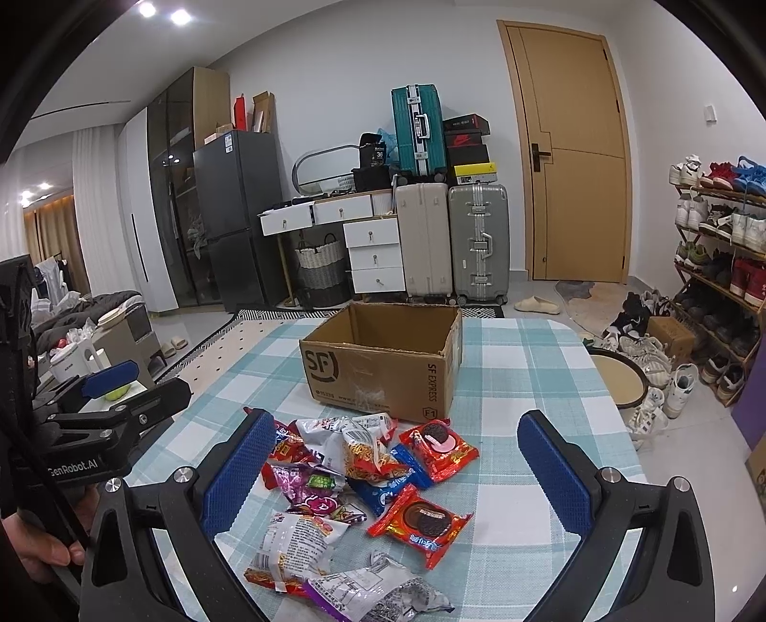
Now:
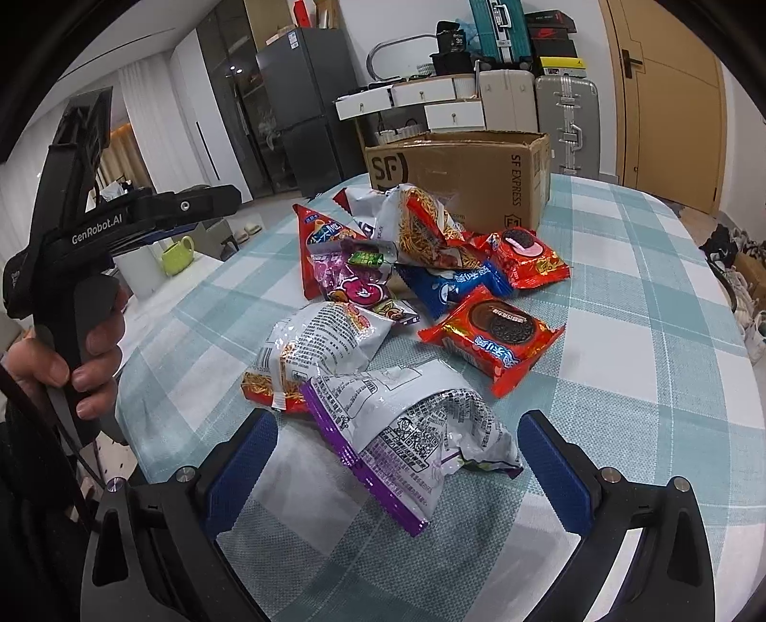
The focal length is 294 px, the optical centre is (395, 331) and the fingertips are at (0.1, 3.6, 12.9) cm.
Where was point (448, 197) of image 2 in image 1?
[374, 393]
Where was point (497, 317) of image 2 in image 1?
[423, 516]
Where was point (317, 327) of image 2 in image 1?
[299, 541]
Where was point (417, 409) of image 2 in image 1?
[385, 598]
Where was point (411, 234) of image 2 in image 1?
[354, 468]
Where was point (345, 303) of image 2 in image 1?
[312, 516]
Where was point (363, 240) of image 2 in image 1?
[316, 466]
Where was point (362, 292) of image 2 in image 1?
[322, 506]
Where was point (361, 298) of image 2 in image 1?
[322, 510]
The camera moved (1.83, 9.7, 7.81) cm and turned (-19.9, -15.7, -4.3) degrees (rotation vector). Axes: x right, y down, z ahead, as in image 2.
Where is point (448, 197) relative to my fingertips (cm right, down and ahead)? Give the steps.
Same point in image 1: (374, 393)
Lens distortion: too large to triangulate
Depth ~ 29.8 cm
Right of the camera ~ 5.9 cm
Down from the camera ~ -14.8 cm
Offset = (right, down, depth) - fingertips = (5.9, -14.8, 29.8) - (0.1, 3.6, 12.9) = (5.8, -18.4, 16.9) cm
Between the fingers? no
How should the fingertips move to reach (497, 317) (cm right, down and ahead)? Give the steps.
Same point in image 1: (423, 516)
Lens distortion: too large to triangulate
Depth ~ 18.1 cm
Right of the camera ~ 6.5 cm
Down from the camera ~ -0.9 cm
Offset = (right, down, depth) - fingertips = (6.5, -0.9, 18.1) - (0.1, 3.6, 12.9) = (6.4, -4.5, 5.2) cm
Between the fingers? no
